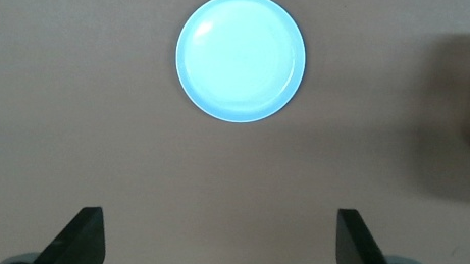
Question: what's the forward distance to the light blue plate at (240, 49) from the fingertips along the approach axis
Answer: 42.5 centimeters

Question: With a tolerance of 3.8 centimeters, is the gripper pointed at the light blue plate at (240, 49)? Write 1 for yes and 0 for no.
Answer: 0

